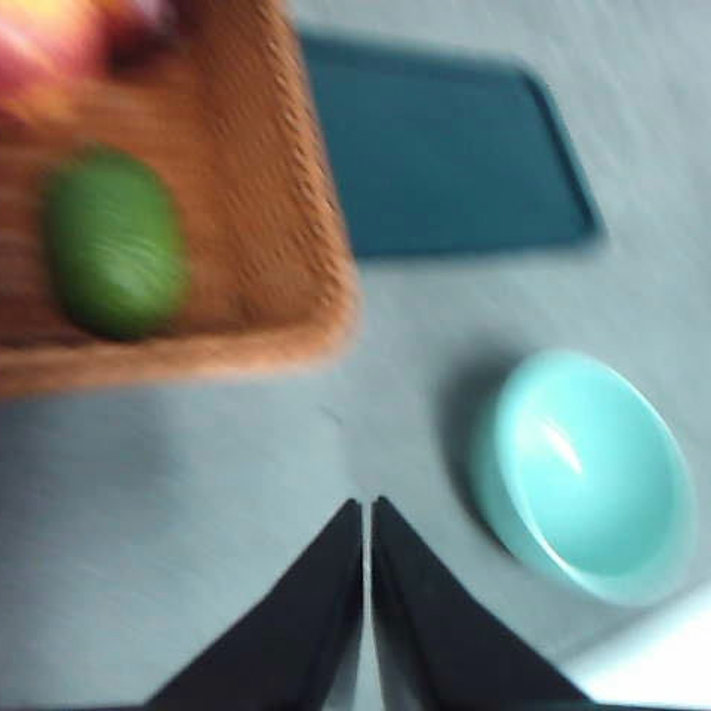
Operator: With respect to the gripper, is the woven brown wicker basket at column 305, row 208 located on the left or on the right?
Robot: Left, no doubt.
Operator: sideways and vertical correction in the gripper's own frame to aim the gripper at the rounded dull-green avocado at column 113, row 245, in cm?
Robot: Move 9.7cm to the left and 2.1cm up.
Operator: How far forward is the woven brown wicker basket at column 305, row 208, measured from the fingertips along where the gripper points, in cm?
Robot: About 20.5cm along the axis.
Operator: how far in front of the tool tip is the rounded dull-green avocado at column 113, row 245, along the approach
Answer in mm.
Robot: Still 149mm.
